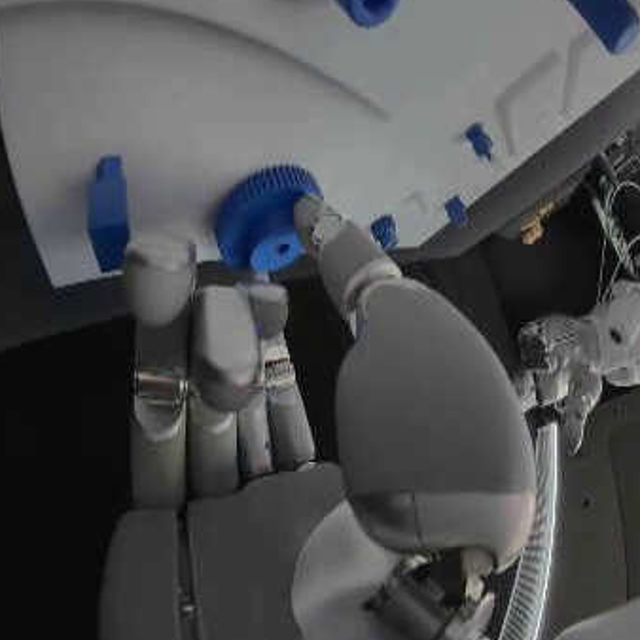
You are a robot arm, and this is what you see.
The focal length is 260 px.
[request] Estimate the distance between the camera and the spot at pixel 160,220. Report lengths in cm. Return JSON.
[reply] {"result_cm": 10.0}
[request] How far does the camera sit from the spot at pixel 455,120 in cm? Return JSON.
[reply] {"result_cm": 12.4}
[request] Which of the spot at pixel 86,311 and the spot at pixel 398,103 is at the front, depth-wise? Return JSON.
[reply] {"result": "spot at pixel 398,103"}
[request] Where along the depth axis is the spot at pixel 504,296, counting from the camera in cm? Return JSON.
[reply] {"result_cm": 214.7}
[request] Estimate depth: the spot at pixel 105,311. Report lengths in cm. Return JSON.
[reply] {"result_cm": 14.2}
[request] From where this photo was taken, how far away is the spot at pixel 213,161 in cm? Return JSON.
[reply] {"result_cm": 8.9}
[request] Distance between the spot at pixel 213,161 and the spot at pixel 455,120 please
Report lengths in cm. Return JSON.
[reply] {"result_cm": 13.7}
